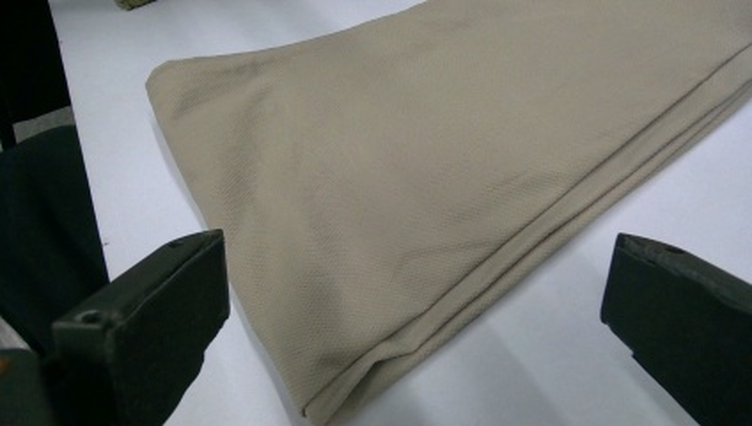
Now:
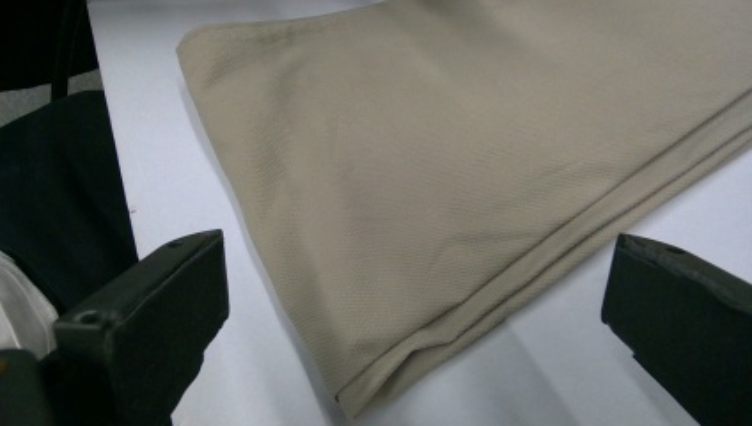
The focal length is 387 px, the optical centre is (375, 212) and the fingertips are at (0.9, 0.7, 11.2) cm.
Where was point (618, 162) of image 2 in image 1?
[566, 170]
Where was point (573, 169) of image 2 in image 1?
[525, 179]
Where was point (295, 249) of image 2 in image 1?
[262, 270]
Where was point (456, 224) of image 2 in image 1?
[416, 238]
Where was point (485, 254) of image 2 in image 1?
[443, 265]
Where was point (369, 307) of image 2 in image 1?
[333, 322]
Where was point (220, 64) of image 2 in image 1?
[188, 97]
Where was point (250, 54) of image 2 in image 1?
[217, 86]
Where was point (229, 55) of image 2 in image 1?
[196, 88]
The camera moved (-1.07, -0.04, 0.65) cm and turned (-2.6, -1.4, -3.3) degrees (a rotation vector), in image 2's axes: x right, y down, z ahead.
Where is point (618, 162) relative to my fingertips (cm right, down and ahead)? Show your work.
Same point in image 1: (566, 170)
Lens distortion: small
Corrected for the turn = (566, 170) rotated by (2.6, 1.4, 3.3) degrees = (582, 163)
Disparity in x = 582 − 618 = -36 px
Pixels from centre = 582 − 375 = 207 px
Depth = (focal length × move right − pixels from centre × move ahead) / disparity = (387 × (-1.07) − 207 × 0.65) / (-36) = (-414.09 − 134.55) / (-36) = -548.64 / (-36) = 15.2 cm
Right of the camera = (x − centre x) × depth / focal length = (618 − 375) × 15.2 / 387 = 9.5 cm
Down from the camera = (y − centre y) × depth / focal length = (162 − 212) × 15.2 / 387 = -2.0 cm
Offset = (right, down, depth) − fingertips = (9.5, -2.0, 15.2) − (0.9, 0.7, 11.2) = (8.6, -2.7, 4.0) cm
Would closing now pinch that exact spot? no
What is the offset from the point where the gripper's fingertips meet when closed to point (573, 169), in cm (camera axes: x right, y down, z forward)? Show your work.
Same point in image 1: (525, 179)
Lens distortion: small
Corrected for the turn = (525, 179) rotated by (2.6, 1.4, 3.3) degrees = (539, 170)
Disparity in x = 539 − 573 = -34 px
Pixels from centre = 539 − 375 = 164 px
Depth = (focal length × move right − pixels from centre × move ahead) / disparity = (387 × (-1.07) − 164 × 0.65) / (-34) = (-414.09 − 106.6) / (-34) = -520.69 / (-34) = 15.3 cm
Right of the camera = (x − centre x) × depth / focal length = (573 − 375) × 15.3 / 387 = 7.8 cm
Down from the camera = (y − centre y) × depth / focal length = (169 − 212) × 15.3 / 387 = -1.7 cm
Offset = (right, down, depth) − fingertips = (7.8, -1.7, 15.3) − (0.9, 0.7, 11.2) = (6.9, -2.4, 4.1) cm
Would closing now pinch that exact spot? no
